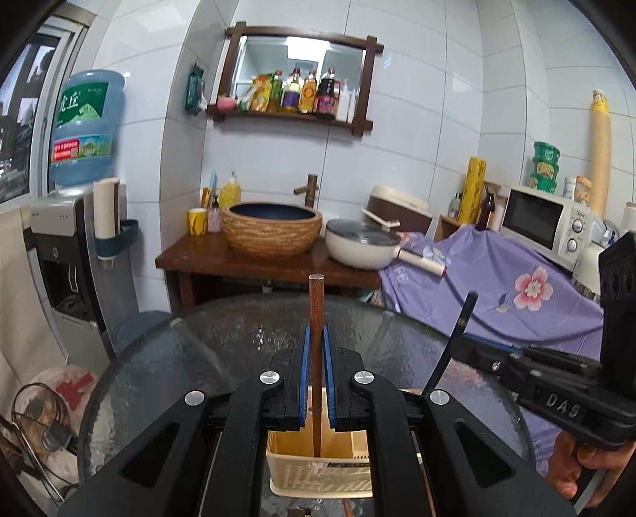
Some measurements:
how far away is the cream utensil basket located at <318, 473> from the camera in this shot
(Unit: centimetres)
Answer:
Along the camera's viewing axis, the cream utensil basket located at <318, 473> is 14.7 centimetres out.
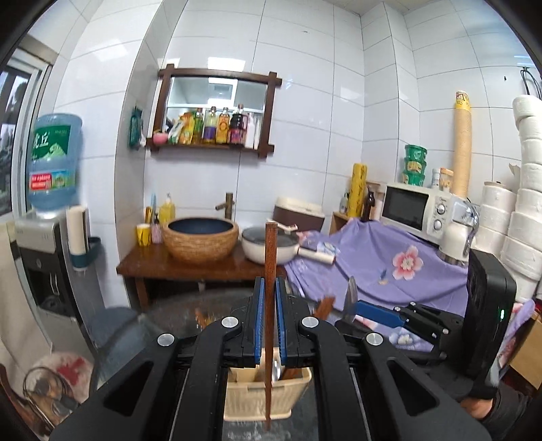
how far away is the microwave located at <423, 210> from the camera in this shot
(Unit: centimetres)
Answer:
Along the camera's viewing axis, the microwave located at <423, 210> is 81.3 centimetres out.
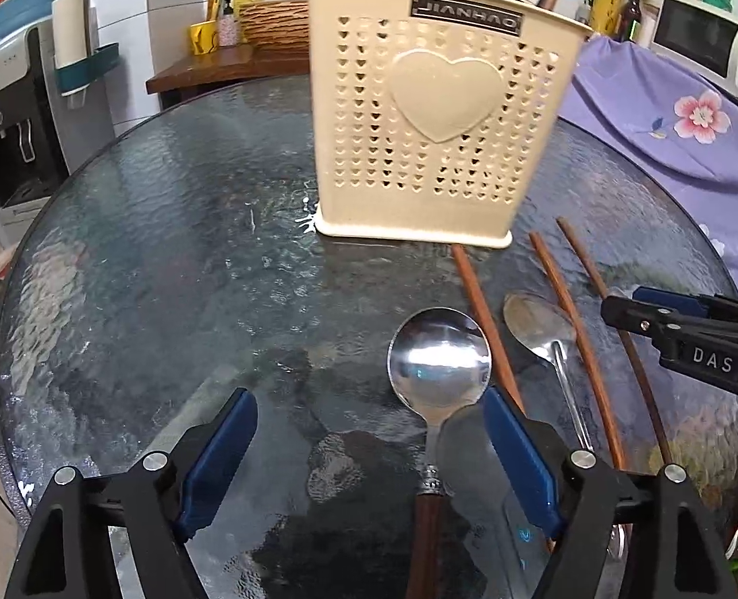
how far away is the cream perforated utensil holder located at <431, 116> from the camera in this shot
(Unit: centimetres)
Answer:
Along the camera's viewing axis, the cream perforated utensil holder located at <431, 116> is 15.9 centimetres out.
